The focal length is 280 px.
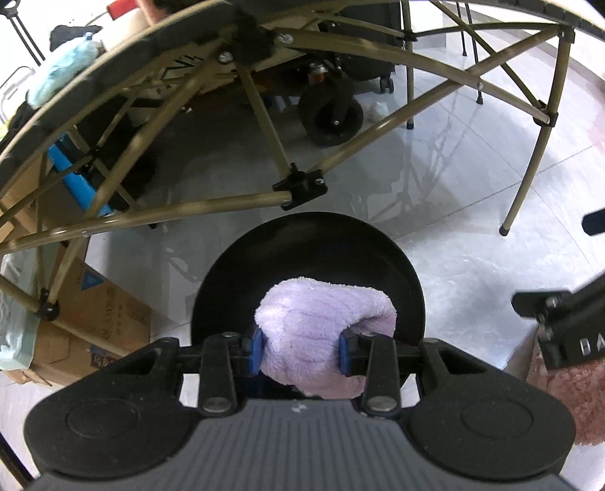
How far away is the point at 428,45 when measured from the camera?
3.527 ft

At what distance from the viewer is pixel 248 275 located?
33.0 cm

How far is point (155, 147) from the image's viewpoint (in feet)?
3.411

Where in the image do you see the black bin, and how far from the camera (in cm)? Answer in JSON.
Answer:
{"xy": [235, 272], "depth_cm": 31.3}

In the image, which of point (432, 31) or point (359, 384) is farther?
point (432, 31)

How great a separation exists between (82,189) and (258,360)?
1030 millimetres

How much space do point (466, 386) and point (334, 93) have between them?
715 millimetres

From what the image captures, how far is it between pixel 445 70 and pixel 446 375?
0.240 m

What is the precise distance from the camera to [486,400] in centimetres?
5.3

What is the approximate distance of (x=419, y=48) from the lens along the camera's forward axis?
1.085 meters

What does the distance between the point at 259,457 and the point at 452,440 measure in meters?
0.039

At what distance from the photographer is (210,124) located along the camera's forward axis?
1011 mm

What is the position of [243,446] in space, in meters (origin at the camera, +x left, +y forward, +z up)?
(0.011, 0.046, -0.039)

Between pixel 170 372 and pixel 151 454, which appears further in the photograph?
pixel 170 372

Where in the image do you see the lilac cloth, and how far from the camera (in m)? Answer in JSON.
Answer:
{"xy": [325, 332], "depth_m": 0.119}

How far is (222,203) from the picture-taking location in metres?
0.244

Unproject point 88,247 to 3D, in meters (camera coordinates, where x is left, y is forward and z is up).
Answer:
(0.774, 0.817, 0.023)

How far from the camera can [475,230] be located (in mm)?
534
